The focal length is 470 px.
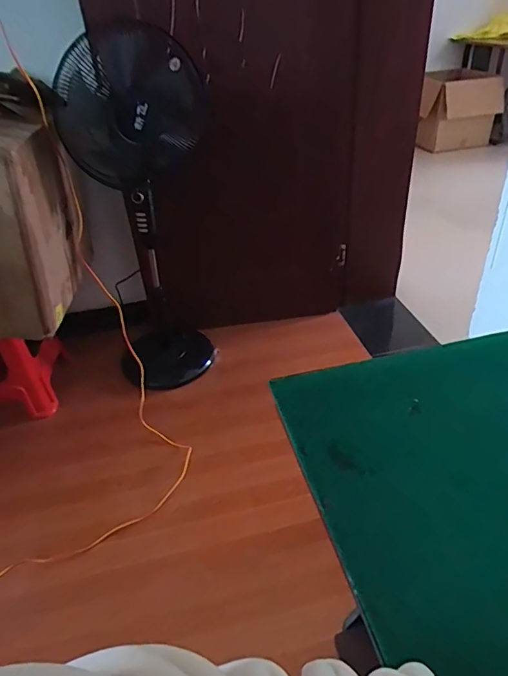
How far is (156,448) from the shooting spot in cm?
149.8

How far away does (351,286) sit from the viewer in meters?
2.069

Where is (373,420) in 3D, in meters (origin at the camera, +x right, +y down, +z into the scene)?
(0.139, 0.095, 0.549)

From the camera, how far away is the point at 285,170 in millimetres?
1834

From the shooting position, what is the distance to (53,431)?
1639 mm

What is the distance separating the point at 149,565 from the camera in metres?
1.219

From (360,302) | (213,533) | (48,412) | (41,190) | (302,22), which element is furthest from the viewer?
(360,302)

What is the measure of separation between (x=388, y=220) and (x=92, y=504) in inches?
60.20

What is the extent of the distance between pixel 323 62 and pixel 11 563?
1723 mm

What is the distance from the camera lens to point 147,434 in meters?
1.642

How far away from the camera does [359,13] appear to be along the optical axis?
1.403 meters

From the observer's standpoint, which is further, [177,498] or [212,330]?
[212,330]

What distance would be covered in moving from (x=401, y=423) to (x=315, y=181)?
1.524 meters

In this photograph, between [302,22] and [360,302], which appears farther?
[360,302]

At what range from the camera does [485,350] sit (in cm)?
60.4

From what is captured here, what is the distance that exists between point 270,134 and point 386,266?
73.9 centimetres

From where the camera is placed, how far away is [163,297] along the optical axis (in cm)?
166.8

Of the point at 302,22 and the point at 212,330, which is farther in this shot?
the point at 212,330

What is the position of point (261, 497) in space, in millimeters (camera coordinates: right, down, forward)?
(20, 435, 1293)

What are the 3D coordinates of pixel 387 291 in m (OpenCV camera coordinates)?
(0.580, -0.203, 2.054)

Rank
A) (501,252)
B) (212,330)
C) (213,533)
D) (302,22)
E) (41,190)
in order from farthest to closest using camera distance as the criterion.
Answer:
(212,330) → (302,22) → (213,533) → (41,190) → (501,252)

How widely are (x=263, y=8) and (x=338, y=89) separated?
36.0 cm

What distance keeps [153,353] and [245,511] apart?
68.3 centimetres
